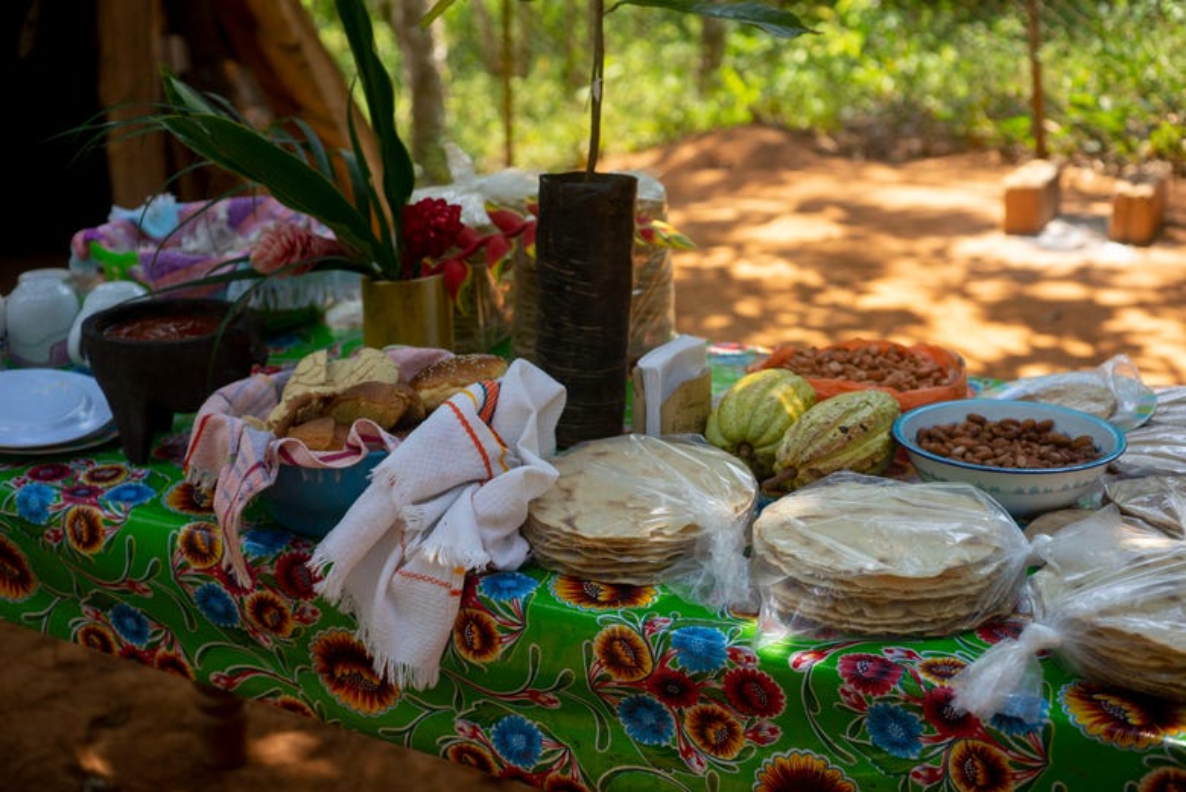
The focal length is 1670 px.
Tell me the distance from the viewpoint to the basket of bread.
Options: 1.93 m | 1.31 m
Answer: 1.31 m
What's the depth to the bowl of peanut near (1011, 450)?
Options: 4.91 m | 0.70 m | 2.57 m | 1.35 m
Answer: 1.35 m
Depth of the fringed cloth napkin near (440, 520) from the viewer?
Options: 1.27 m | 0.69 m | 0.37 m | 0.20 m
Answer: 1.27 m
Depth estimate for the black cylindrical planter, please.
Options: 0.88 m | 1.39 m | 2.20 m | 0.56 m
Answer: 1.39 m
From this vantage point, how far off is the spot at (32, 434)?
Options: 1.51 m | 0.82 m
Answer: 1.51 m
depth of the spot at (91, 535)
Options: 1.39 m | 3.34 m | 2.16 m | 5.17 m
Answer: 1.39 m
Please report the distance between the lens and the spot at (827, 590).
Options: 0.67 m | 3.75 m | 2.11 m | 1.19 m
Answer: 1.19 m
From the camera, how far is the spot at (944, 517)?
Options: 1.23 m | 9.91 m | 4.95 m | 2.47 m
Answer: 1.23 m
